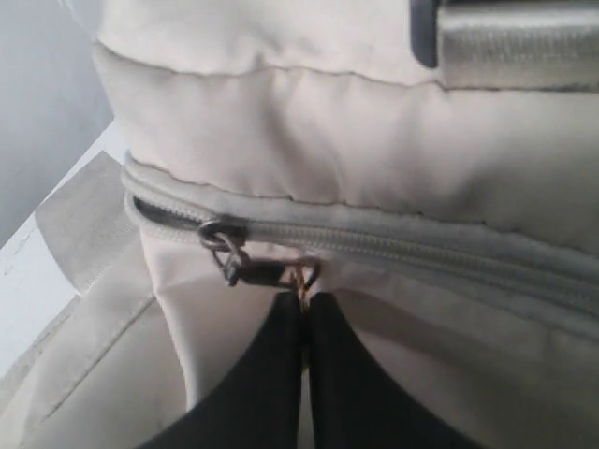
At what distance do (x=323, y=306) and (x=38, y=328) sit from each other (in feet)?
1.069

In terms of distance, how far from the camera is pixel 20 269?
42.6 cm

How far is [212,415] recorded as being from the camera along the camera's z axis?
0.067m

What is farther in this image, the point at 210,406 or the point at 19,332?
the point at 19,332

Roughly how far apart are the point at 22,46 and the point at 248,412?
514mm

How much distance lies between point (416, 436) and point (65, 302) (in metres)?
0.354

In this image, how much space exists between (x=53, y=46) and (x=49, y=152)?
4.40 inches

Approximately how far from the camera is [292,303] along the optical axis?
108mm

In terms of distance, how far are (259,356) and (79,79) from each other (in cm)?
51.5

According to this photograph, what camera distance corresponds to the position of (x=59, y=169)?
0.523 meters

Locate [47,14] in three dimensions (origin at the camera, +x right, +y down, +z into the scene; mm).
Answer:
(-255, -192, 473)

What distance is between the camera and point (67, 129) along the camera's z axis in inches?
20.43

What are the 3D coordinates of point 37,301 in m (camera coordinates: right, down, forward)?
(-0.210, 0.079, 0.376)

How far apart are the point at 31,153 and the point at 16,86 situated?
0.070 m

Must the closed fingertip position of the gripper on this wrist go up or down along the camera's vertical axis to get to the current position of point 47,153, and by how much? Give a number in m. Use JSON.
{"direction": "up", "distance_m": 0.086}

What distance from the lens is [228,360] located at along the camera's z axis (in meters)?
0.172

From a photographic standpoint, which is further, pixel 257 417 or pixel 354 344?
pixel 354 344

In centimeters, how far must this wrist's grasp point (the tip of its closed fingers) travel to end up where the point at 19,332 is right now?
33.2

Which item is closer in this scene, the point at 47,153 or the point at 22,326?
the point at 22,326

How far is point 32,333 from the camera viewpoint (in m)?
0.352

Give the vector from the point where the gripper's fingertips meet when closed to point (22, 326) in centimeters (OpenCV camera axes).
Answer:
(-21.7, 6.4, 24.4)

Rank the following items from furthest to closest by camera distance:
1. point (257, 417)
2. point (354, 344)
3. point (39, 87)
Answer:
point (39, 87)
point (354, 344)
point (257, 417)

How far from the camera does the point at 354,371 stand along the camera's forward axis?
80 mm

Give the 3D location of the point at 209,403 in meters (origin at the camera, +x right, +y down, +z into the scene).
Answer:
(-0.014, 0.031, 0.071)

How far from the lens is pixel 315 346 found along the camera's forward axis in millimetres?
90

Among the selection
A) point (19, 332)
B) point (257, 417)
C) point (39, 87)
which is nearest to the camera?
point (257, 417)

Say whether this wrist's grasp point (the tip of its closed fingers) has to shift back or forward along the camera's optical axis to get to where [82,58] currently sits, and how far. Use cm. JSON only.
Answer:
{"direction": "forward", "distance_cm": 39.1}
